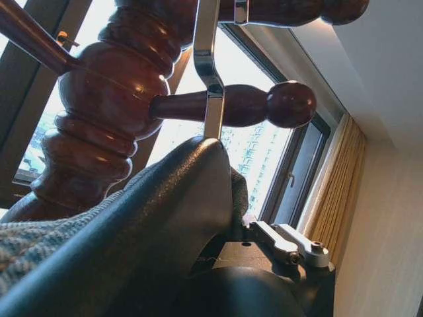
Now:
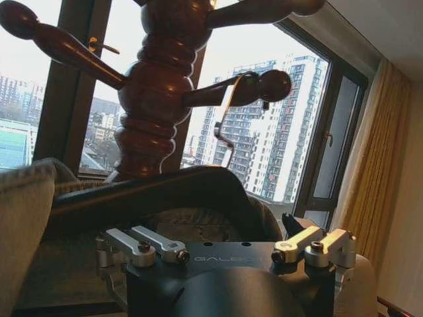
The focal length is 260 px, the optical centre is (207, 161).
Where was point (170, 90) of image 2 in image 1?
[138, 89]
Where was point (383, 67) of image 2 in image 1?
[345, 119]
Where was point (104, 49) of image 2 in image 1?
[73, 46]
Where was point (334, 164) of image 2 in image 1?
[292, 204]
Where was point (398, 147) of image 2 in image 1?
[351, 196]
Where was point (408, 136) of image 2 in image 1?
[360, 187]
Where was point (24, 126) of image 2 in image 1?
out of view
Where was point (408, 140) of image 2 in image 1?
[360, 191]
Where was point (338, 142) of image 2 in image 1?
[298, 184]
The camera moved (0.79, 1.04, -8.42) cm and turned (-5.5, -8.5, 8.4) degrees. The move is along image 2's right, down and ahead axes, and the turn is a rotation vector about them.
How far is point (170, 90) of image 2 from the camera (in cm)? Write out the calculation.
In image 1: (138, 89)
Lens distortion: small
With the camera's turn undone = (138, 89) rotated by (5.5, 8.5, -8.4) degrees = (165, 72)
Parallax in y = 72 - 90 = -18 px
Pixels from centre = 72 - 161 = -89 px
Depth = (focal length * move down - pixels from centre * move ahead) / parallax = (260 * 1.04 - (-89) * (-8.42)) / (-18) = (270.4 - 749.38) / (-18) = -478.98 / (-18) = 26.6 cm
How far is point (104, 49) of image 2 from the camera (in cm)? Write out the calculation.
In image 1: (73, 46)
Lens distortion: small
With the camera's turn undone = (73, 46) rotated by (5.5, 8.5, -8.4) degrees = (98, 42)
Parallax in y = 42 - 49 = -7 px, too small to triangulate
Depth: about 123.9 cm
